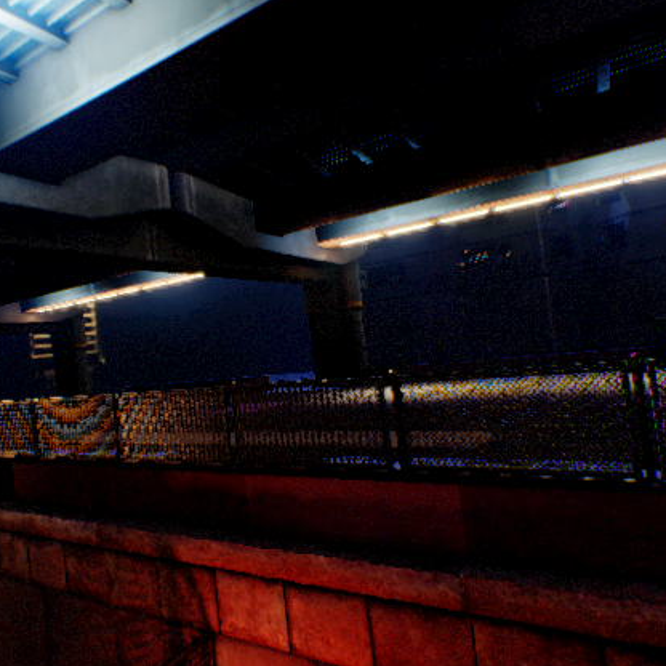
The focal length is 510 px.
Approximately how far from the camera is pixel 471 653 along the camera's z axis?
5859 millimetres

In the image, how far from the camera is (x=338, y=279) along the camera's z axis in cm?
3051

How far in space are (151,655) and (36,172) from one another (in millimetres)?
10878

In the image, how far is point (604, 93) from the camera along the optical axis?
50.9 feet

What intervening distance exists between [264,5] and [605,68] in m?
10.8

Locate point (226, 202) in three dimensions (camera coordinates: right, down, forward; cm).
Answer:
(-418, -504, 1928)

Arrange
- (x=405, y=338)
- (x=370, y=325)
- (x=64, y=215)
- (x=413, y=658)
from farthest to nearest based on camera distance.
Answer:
1. (x=405, y=338)
2. (x=370, y=325)
3. (x=64, y=215)
4. (x=413, y=658)

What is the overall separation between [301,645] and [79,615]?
483 cm

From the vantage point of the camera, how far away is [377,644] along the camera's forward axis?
20.8 ft

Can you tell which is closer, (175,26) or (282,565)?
(282,565)

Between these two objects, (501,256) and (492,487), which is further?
(501,256)

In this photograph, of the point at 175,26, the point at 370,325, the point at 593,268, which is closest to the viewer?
the point at 175,26

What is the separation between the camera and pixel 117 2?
27.4 feet

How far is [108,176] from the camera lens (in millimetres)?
14205

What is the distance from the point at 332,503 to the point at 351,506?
0.27 metres

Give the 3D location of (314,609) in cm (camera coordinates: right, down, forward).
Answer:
(-28, 357, 670)

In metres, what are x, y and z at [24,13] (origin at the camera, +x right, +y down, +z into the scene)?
(-5.56, -5.76, 8.51)

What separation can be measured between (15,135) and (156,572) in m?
9.25

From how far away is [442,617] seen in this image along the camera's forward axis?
5.98m

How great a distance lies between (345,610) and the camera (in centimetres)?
651

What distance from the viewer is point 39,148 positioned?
10575 mm

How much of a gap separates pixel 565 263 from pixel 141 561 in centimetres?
3516

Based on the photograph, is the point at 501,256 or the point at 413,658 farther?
the point at 501,256
